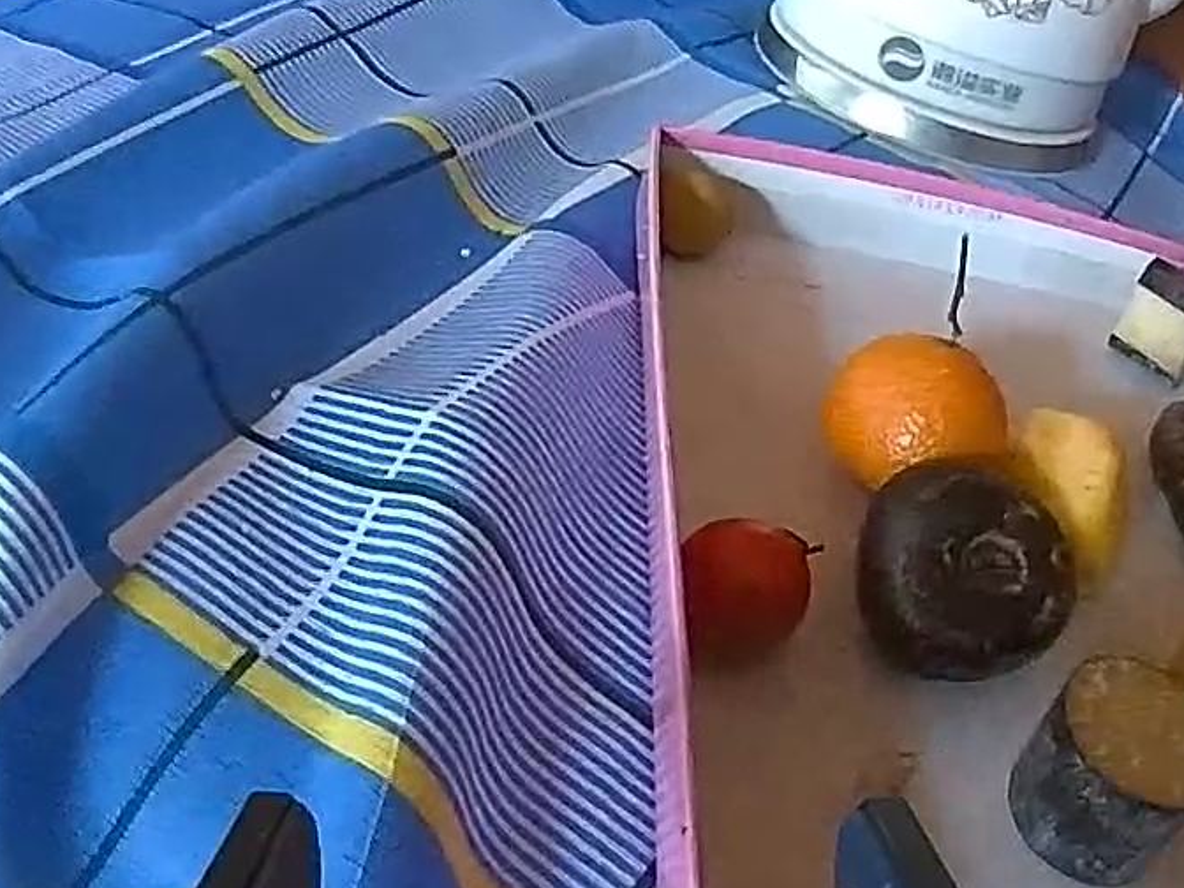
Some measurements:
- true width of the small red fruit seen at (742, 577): 24 millimeters
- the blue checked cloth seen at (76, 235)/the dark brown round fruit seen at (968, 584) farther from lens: the blue checked cloth
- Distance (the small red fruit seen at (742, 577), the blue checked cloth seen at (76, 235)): 201 millimeters
